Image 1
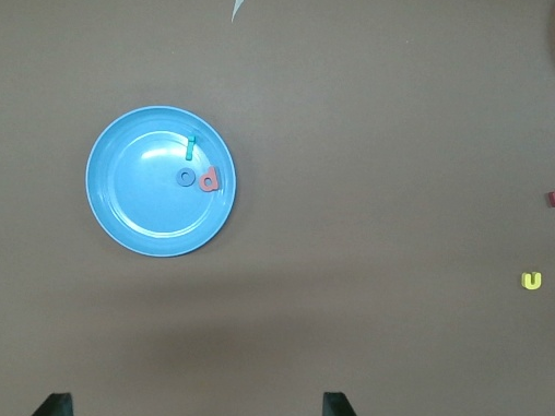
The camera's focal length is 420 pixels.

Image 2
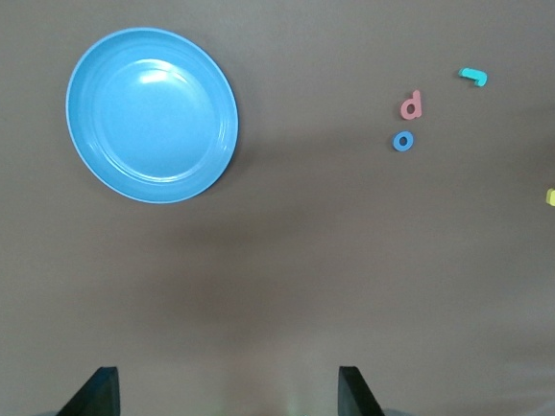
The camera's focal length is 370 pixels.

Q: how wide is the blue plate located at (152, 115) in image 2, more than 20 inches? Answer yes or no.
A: No.
